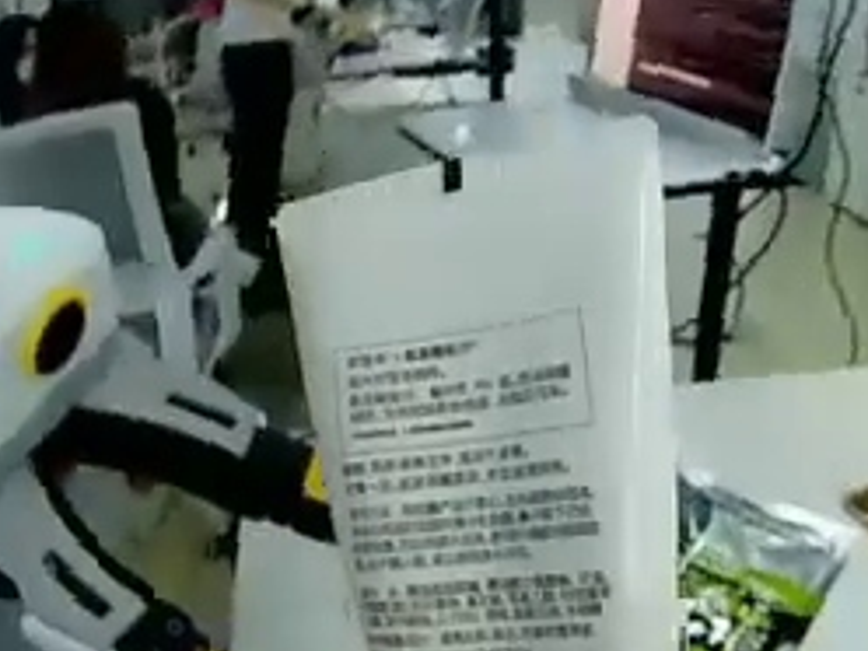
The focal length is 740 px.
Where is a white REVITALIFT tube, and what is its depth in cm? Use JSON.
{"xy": [477, 320], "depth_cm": 9.1}
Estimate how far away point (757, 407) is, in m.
0.510
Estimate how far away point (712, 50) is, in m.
0.615
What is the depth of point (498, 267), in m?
0.091
